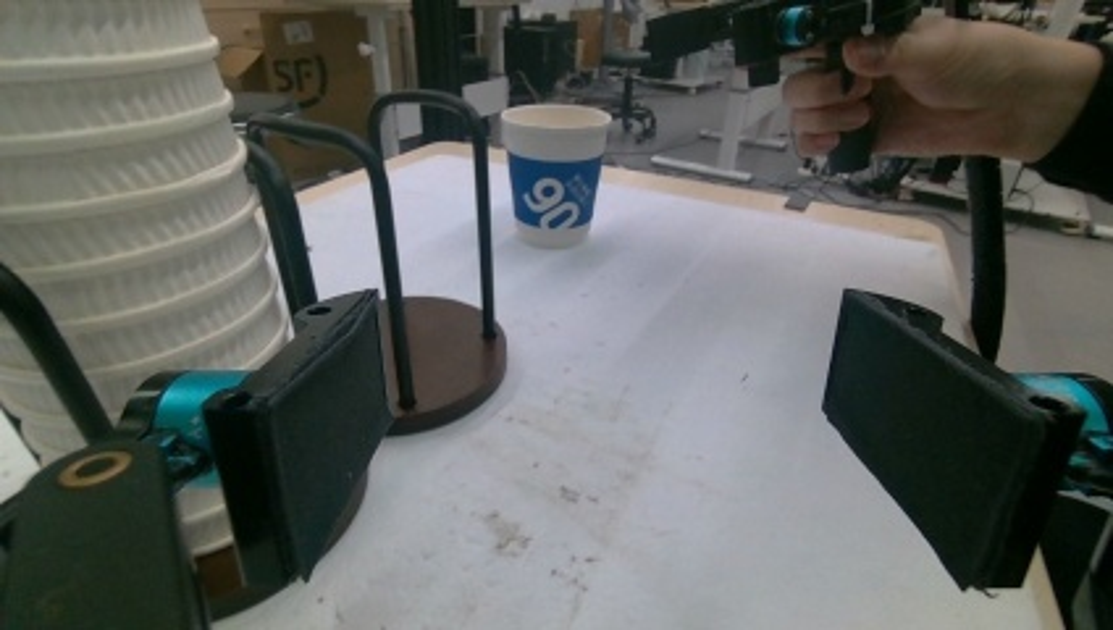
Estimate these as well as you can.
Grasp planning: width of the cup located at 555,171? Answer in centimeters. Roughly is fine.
~6 centimeters.
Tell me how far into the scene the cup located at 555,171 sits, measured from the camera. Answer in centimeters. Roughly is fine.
~40 centimeters.
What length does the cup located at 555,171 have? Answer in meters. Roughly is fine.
~0.11 meters.
